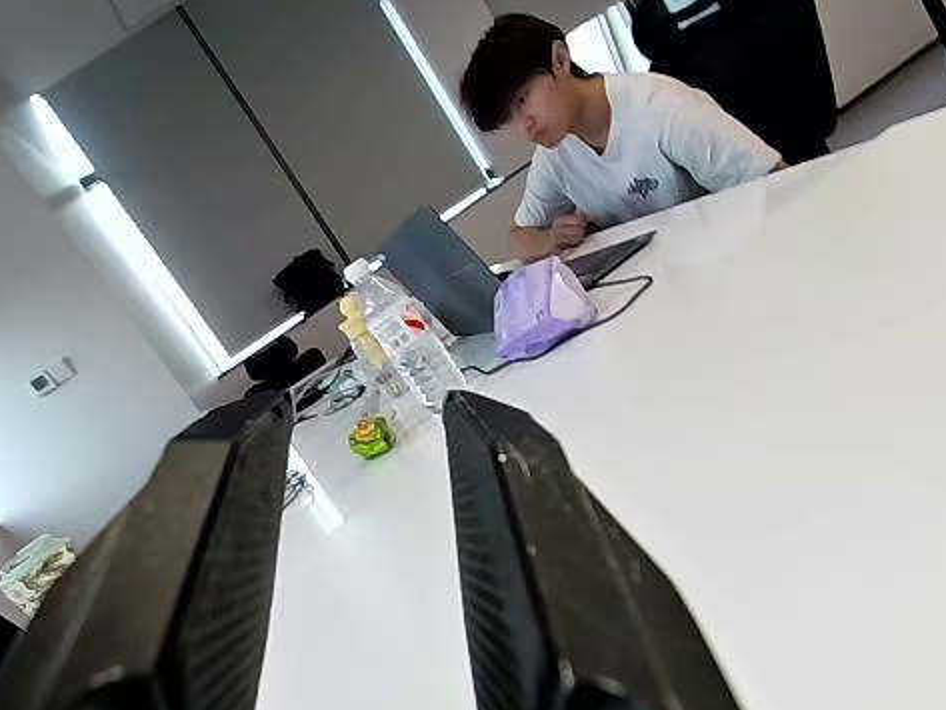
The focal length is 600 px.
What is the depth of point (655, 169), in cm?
118.5
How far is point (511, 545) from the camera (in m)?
0.064
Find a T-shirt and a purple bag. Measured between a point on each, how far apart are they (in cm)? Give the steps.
T-shirt: pixel (677, 149), depth: about 113.2 cm
Purple bag: pixel (545, 309), depth: about 73.9 cm
Difference across the image: about 49.1 cm
Depth difference = 113.2 - 73.9 = 39.3 cm
Distance = sqrt(difference across the image^2 + depth difference^2) = sqrt(49.1^2 + 39.3^2) = 62.9 cm
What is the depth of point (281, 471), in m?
0.089
